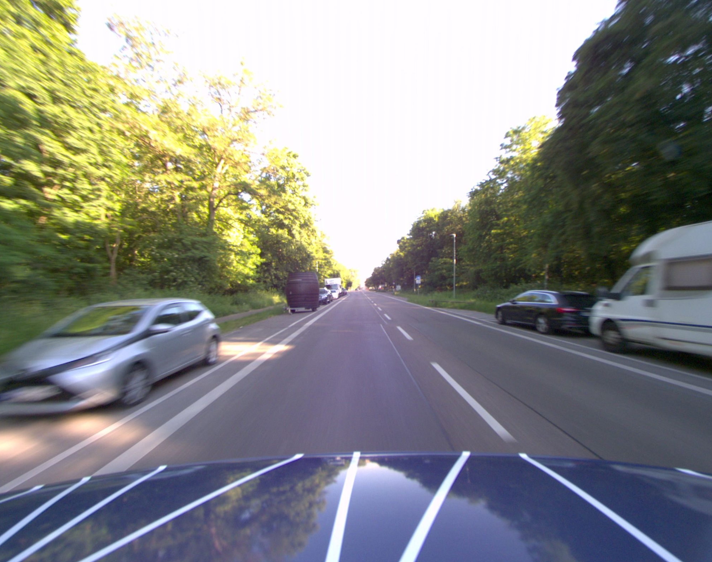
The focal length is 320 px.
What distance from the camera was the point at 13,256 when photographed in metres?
10.4

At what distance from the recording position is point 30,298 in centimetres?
1042

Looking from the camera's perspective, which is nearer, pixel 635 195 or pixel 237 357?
pixel 237 357

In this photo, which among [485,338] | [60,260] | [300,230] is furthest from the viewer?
[300,230]

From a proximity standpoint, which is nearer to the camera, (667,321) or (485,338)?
(667,321)

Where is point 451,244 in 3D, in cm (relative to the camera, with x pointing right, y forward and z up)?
(1529, 5225, 581)

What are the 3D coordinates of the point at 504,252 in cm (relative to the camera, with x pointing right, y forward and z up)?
(1517, 3304, 291)

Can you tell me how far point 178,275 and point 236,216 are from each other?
10.1 meters

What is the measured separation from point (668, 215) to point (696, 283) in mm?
8125

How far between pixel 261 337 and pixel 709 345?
11072 millimetres

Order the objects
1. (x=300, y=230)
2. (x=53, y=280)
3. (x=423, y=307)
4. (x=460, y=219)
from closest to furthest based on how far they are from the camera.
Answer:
1. (x=53, y=280)
2. (x=423, y=307)
3. (x=300, y=230)
4. (x=460, y=219)

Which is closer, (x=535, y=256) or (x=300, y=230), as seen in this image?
(x=535, y=256)

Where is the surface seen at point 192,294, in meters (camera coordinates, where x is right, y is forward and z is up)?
(-10.61, 20.92, -0.91)

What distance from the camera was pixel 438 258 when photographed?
5342cm

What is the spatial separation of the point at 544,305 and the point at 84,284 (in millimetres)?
20368

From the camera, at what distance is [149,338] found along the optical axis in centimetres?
483

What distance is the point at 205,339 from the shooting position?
20.8 feet

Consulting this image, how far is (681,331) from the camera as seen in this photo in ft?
18.9

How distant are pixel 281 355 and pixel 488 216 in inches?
1323

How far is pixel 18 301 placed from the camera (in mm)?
10086

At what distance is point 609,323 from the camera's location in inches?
303

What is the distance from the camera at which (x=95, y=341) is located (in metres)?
4.56

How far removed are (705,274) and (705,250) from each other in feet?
1.37
